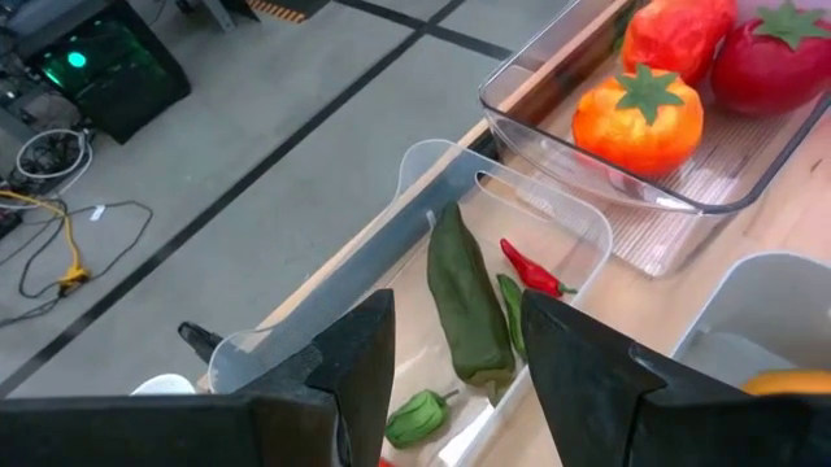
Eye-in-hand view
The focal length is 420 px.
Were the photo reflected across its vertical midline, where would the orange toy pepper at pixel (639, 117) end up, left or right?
Left.

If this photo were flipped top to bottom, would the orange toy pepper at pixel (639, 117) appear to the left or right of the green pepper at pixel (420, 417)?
Right.

